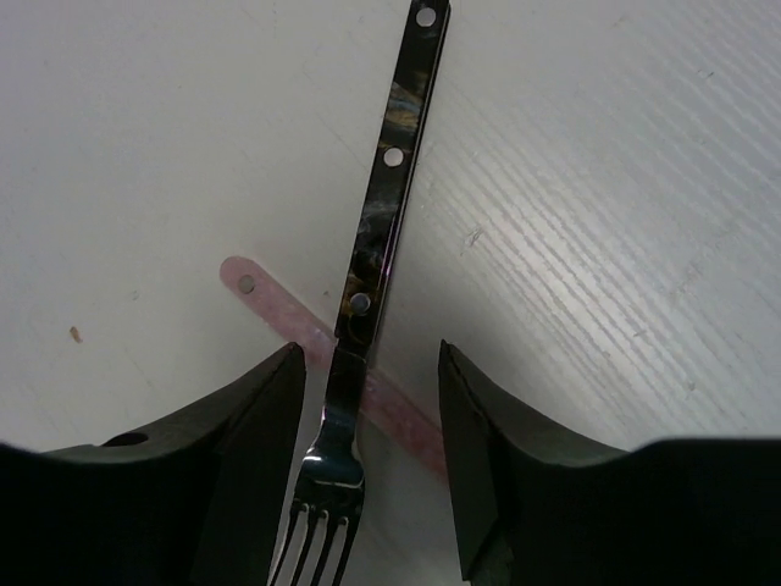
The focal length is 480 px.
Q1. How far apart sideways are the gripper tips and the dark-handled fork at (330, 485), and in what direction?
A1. Left: 13 mm.

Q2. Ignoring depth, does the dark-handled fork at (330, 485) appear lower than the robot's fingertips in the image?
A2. Yes.

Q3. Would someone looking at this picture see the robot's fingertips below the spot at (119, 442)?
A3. No.

